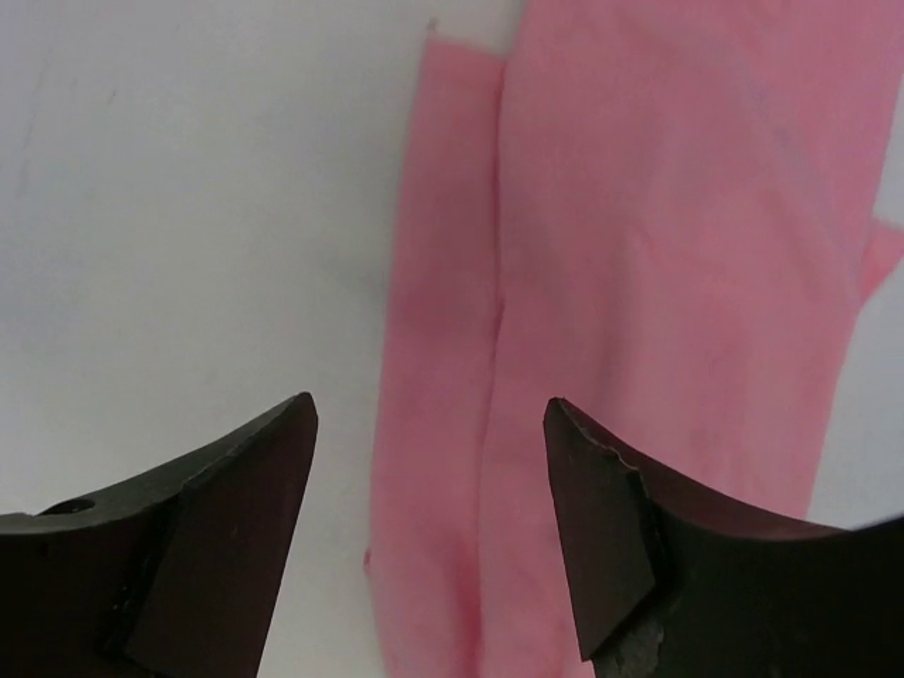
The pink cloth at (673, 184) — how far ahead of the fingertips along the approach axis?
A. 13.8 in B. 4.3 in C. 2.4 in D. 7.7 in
B.
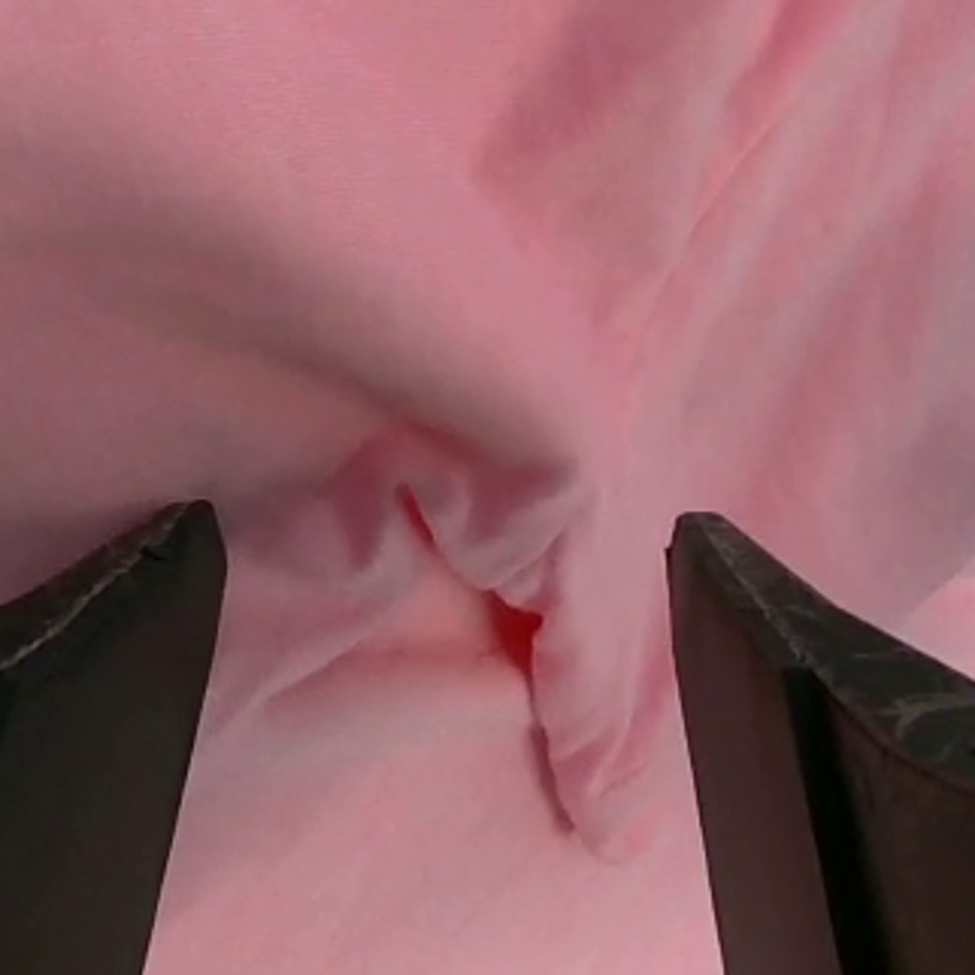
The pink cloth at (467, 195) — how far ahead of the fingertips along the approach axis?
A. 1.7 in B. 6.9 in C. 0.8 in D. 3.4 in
A.
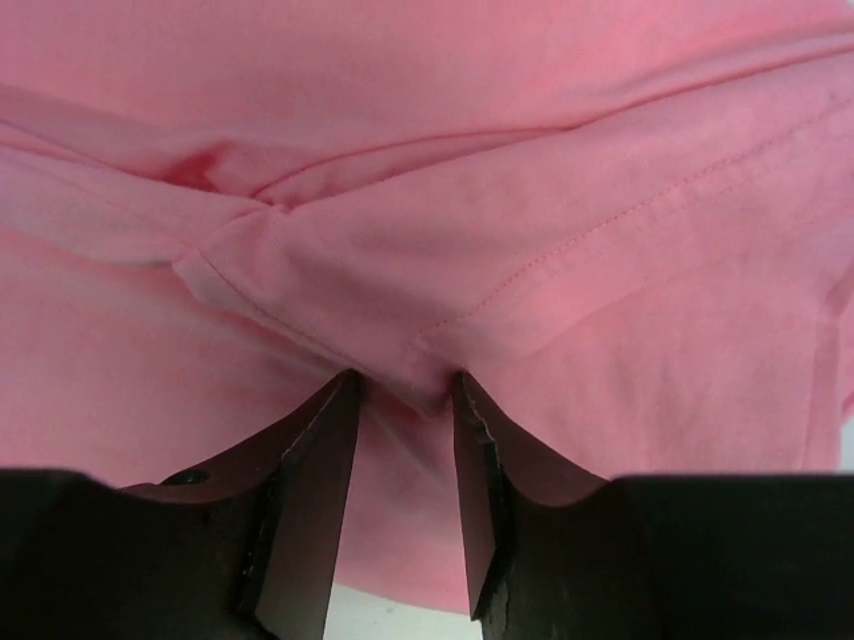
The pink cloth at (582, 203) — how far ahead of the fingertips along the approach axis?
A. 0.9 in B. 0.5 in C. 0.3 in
A.
